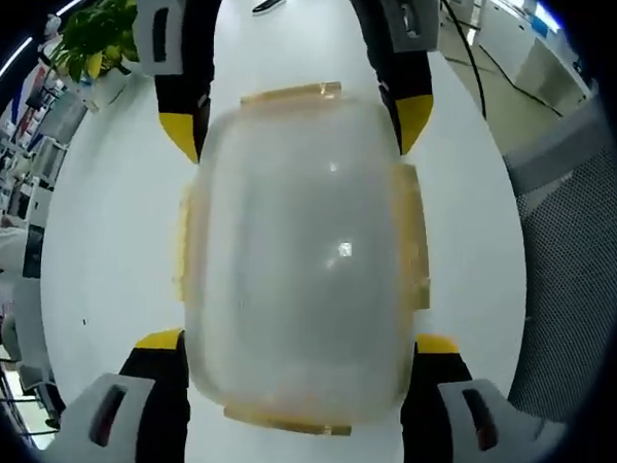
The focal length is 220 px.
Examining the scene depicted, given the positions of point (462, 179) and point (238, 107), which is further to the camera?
point (238, 107)

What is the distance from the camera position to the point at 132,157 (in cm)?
23.6

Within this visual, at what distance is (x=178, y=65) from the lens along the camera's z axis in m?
0.059

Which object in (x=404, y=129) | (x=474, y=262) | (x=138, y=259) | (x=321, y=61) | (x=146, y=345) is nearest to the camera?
(x=146, y=345)

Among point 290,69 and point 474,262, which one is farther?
point 290,69

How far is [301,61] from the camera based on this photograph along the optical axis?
0.217 meters

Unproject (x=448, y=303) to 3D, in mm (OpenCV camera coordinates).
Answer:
(107, 54, 135)

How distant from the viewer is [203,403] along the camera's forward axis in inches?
5.68

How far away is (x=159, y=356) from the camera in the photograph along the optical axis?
6.2 cm

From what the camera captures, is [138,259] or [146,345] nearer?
[146,345]

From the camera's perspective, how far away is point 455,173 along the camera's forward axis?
155 mm

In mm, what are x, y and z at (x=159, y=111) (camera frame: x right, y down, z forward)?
(-73, -60, 77)

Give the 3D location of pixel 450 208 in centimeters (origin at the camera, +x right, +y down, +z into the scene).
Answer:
(11.6, -1.9, 15.0)

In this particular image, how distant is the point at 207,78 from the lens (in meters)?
0.078

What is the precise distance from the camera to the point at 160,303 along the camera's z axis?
0.174m

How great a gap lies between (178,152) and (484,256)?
329 millimetres

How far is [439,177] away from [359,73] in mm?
149

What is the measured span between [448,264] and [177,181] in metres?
0.269

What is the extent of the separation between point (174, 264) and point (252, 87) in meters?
0.218

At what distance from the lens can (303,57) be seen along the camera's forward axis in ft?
0.716

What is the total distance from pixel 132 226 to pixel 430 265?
12.38 inches

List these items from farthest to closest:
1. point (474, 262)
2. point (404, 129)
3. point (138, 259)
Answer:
point (138, 259) > point (474, 262) > point (404, 129)

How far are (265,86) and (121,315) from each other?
0.331 metres
